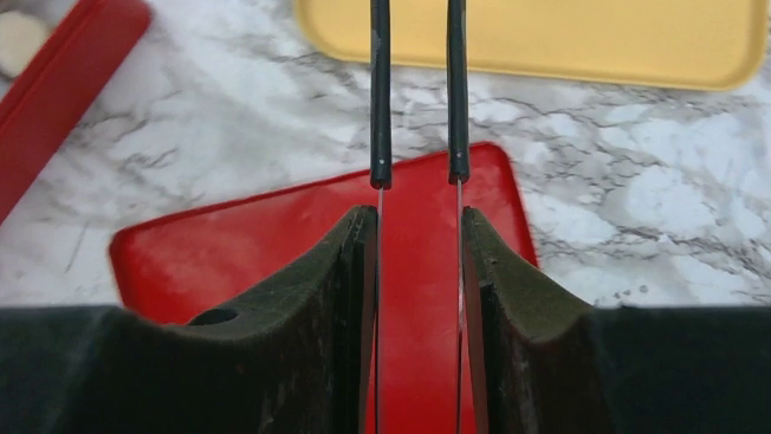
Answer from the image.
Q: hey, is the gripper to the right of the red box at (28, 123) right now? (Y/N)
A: Y
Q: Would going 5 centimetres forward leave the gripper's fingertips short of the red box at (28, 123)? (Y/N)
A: Y
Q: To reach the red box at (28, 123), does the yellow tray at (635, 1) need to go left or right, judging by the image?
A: left
